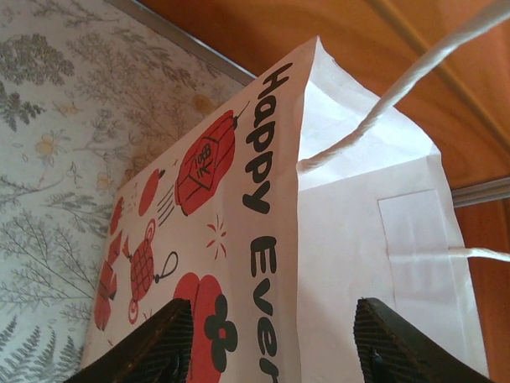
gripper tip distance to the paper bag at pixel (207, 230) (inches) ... 2.5
